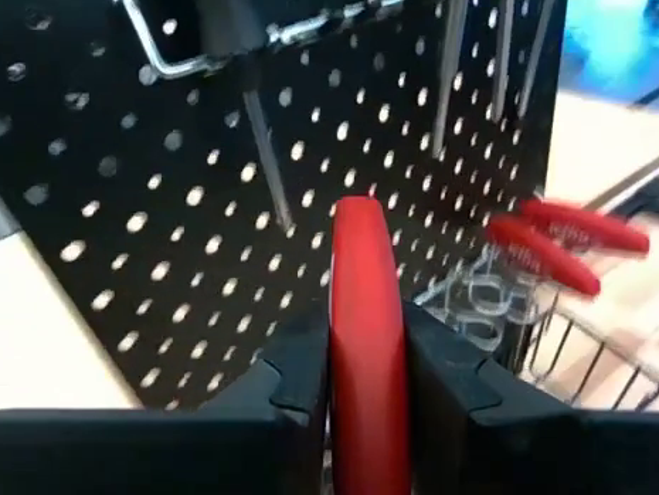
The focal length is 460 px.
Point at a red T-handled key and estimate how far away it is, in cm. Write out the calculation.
Position in the image: (533, 253)
Endpoints: (489, 222), (595, 295)
Span in the image = √((595 − 489)² + (295 − 222)²) = 129 px
True span ≈ 7.5 cm
Depth = focal length × true span ÷ span in the image = 460 × 7.5 ÷ 129 = 26.7 cm
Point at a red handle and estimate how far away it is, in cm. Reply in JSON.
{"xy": [370, 414], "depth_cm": 8.0}
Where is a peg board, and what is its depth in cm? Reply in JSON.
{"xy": [112, 149], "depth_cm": 16.6}
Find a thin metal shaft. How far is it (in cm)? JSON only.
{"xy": [250, 97], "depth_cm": 17.4}
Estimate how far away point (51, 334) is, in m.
0.660
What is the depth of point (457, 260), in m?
0.316
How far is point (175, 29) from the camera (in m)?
0.154
